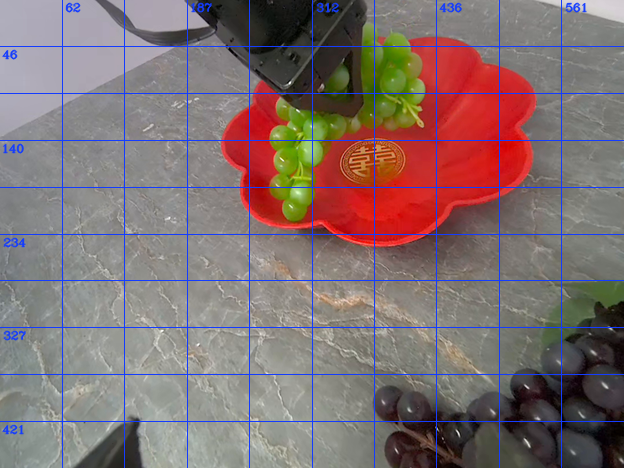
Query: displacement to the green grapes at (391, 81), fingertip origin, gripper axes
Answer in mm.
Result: Go 66 mm to the right, 45 mm up and 239 mm forward.
